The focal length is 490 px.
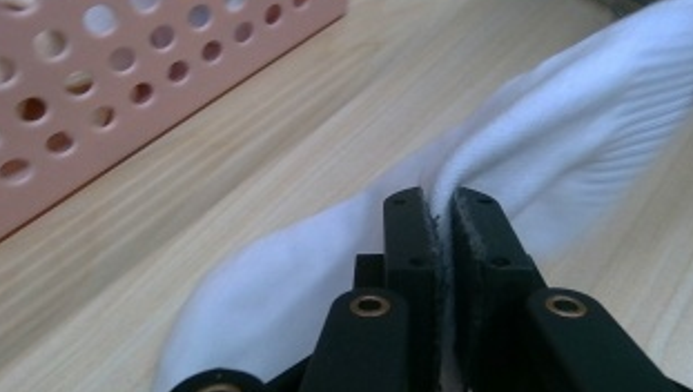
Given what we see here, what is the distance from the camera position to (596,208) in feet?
0.484

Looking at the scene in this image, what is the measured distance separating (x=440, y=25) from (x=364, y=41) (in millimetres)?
37

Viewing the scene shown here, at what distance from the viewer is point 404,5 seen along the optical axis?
0.233m

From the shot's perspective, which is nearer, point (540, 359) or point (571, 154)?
point (540, 359)

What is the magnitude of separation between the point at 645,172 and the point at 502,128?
10.4 centimetres

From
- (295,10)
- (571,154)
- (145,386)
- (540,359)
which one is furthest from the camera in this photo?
(295,10)

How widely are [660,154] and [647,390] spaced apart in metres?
0.155

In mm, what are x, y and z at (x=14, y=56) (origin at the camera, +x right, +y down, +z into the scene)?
(-90, -38, 140)

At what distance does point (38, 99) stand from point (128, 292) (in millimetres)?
65

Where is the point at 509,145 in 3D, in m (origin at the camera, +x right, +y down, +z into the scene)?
(0.036, -0.011, 0.105)

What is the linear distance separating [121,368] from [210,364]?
3.9 centimetres

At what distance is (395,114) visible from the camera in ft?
0.641

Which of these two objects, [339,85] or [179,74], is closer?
[179,74]

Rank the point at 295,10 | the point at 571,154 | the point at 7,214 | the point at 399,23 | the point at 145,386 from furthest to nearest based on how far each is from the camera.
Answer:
the point at 399,23 → the point at 295,10 → the point at 7,214 → the point at 145,386 → the point at 571,154

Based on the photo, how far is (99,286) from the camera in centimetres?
16.3

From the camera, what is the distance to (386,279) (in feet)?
0.255

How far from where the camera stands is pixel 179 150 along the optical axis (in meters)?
0.192

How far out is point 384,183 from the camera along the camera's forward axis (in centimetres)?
17.4

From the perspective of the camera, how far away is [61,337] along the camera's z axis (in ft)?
0.509

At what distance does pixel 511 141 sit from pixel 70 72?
132 mm

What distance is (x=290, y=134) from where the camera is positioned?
0.193 meters

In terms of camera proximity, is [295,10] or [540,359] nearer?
[540,359]

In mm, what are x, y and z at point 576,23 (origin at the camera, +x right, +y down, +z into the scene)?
(109, -82, 219)
